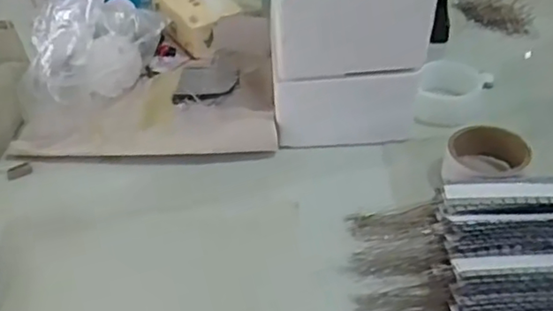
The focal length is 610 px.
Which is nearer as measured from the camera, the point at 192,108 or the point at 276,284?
the point at 276,284

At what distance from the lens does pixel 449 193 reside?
65.4 cm

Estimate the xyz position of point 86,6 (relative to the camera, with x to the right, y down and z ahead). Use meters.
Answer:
(-0.250, -0.192, 0.796)

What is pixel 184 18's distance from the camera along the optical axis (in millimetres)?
926

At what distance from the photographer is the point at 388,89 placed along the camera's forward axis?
767mm

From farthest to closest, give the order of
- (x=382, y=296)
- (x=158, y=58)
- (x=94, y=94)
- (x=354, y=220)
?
(x=158, y=58) → (x=94, y=94) → (x=354, y=220) → (x=382, y=296)

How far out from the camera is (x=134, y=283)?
2.049 feet

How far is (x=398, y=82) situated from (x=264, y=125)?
0.166 m

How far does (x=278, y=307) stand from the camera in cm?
59.6

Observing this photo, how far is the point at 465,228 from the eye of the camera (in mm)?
605

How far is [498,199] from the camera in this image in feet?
2.110

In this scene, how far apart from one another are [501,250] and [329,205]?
175 millimetres

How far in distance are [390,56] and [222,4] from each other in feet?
1.044

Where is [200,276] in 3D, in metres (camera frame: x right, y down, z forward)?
(-0.080, 0.125, 0.616)

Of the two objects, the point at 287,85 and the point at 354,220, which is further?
the point at 287,85

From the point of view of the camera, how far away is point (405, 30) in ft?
2.293

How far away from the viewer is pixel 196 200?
2.253 feet

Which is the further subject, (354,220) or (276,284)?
(354,220)

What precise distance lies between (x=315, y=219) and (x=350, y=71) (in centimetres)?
19.3

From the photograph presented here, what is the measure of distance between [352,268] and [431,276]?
7.6cm

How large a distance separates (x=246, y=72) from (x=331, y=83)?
0.218 metres

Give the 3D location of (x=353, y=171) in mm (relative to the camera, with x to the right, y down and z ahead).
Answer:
(88, 22, 741)

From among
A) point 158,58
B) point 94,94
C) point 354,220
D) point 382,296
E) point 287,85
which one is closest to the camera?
point 382,296
